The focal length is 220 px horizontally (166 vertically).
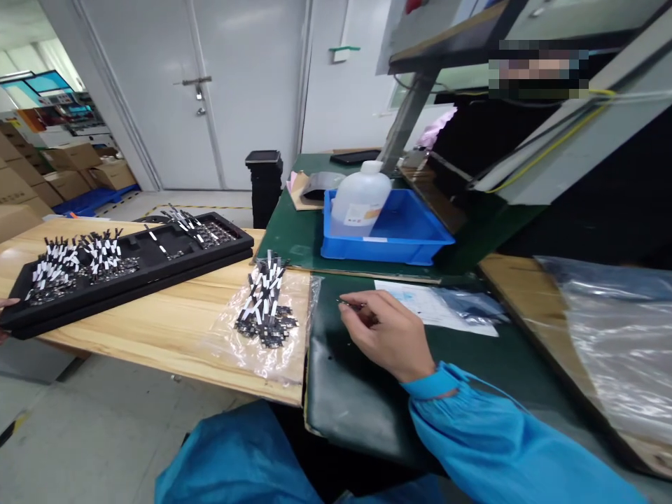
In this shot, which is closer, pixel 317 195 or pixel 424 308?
pixel 424 308

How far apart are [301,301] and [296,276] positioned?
7.1 centimetres

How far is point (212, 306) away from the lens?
0.373 meters

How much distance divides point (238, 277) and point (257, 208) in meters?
0.822

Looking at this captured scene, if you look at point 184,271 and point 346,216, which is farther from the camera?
point 346,216

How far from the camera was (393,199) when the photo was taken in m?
0.726

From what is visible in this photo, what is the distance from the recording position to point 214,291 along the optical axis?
403 mm

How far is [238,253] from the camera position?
47.3 centimetres

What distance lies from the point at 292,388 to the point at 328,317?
5.83 inches

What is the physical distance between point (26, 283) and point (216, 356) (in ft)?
1.495

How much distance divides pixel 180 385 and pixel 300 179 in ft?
3.786

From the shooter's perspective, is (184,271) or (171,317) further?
(184,271)

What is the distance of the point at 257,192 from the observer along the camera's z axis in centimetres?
110.1

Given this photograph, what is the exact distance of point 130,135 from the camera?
162.1 cm

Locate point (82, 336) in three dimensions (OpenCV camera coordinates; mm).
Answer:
(-425, 207, 257)

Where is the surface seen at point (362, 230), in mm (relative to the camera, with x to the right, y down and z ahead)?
(52, -63, 567)

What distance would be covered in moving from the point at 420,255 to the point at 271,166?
2.804ft

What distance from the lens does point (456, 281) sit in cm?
55.7

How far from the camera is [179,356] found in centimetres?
28.7

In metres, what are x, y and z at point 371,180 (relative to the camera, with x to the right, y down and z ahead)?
(0.062, -0.182, 0.490)

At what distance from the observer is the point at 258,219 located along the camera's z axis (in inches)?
45.61
